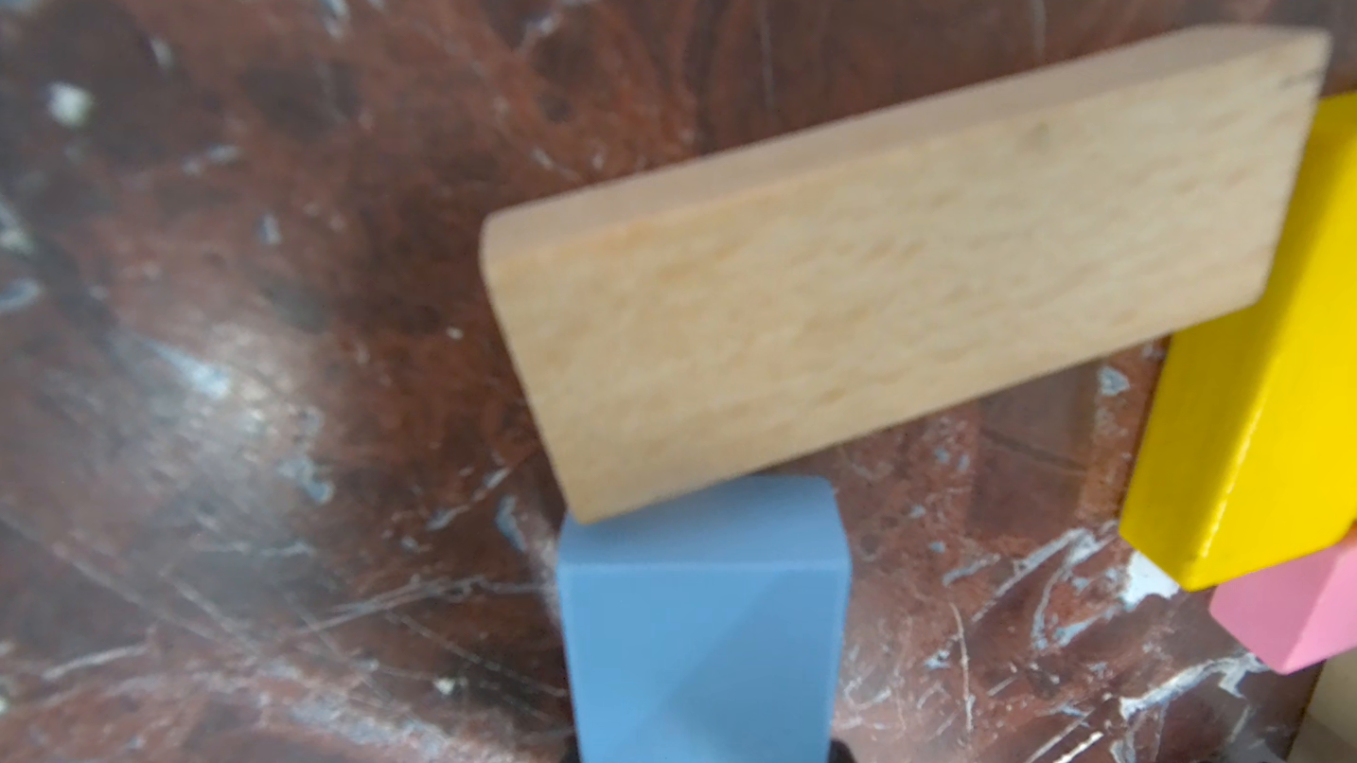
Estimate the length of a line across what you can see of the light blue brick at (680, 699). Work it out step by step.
Physical span ≈ 2.9 cm
Edges: (573, 701), (833, 697)
Span in pixels = sqrt((833 - 573)^2 + (701 - 697)^2) = 260 px
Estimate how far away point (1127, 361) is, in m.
0.087
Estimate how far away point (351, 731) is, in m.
0.083
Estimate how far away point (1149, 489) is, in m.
0.095
